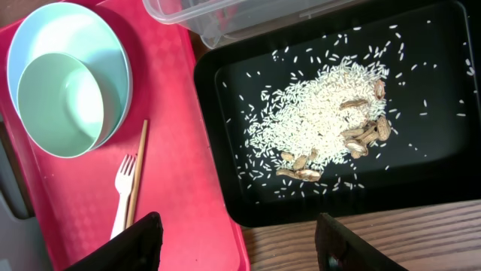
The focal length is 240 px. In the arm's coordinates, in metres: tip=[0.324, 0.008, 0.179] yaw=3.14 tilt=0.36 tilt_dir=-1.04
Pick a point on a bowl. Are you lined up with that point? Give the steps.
Bowl: pixel (68, 112)
Going straight down, the gripper lands at: (270, 147)
Error right in the image ~ -0.269 m
Error up in the image ~ 0.038 m
Image right, in the arm's axes = (cos(yaw), sin(yaw)) = (cos(3.14), sin(3.14)) = (-1.000, 0.002)
Image up, in the arm's axes = (-sin(yaw), cos(yaw)) = (-0.002, -1.000)
Move = error right * image right + error up * image up = -0.269 * (-1.000, 0.002) + 0.038 * (-0.002, -1.000) = (0.269, -0.039) m
New position = tip + move = (0.324, 0.008) + (0.269, -0.039) = (0.593, -0.031) m
Distance to move = sqrt(0.269**2 + (-0.039)**2) = 0.272 m
Lined up (within 0.02 m)? 0.272 >= 0.02, so no
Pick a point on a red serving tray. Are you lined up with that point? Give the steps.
Red serving tray: pixel (74, 196)
Going straight down, the gripper lands at: (270, 147)
Error right in the image ~ -0.280 m
Error up in the image ~ -0.082 m
Image right, in the arm's axes = (cos(yaw), sin(yaw)) = (cos(3.14), sin(3.14)) = (-1.000, 0.002)
Image up, in the arm's axes = (-sin(yaw), cos(yaw)) = (-0.002, -1.000)
Move = error right * image right + error up * image up = -0.280 * (-1.000, 0.002) + (-0.082) * (-0.002, -1.000) = (0.280, 0.081) m
New position = tip + move = (0.324, 0.008) + (0.280, 0.081) = (0.604, 0.089) m
Distance to move = sqrt(0.280**2 + 0.081**2) = 0.291 m
Lined up (within 0.02 m)? 0.291 >= 0.02, so no
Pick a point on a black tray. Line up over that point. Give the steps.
Black tray: pixel (431, 179)
Going straight down, the gripper lands at: (270, 147)
Error right in the image ~ 0.164 m
Error up in the image ~ -0.028 m
Image right, in the arm's axes = (cos(yaw), sin(yaw)) = (cos(3.14), sin(3.14)) = (-1.000, 0.002)
Image up, in the arm's axes = (-sin(yaw), cos(yaw)) = (-0.002, -1.000)
Move = error right * image right + error up * image up = 0.164 * (-1.000, 0.002) + (-0.028) * (-0.002, -1.000) = (-0.164, 0.028) m
New position = tip + move = (0.324, 0.008) + (-0.164, 0.028) = (0.160, 0.036) m
Distance to move = sqrt((-0.164)**2 + 0.028**2) = 0.166 m
Lined up before the move (within 0.02 m)? 0.166 >= 0.02, so no
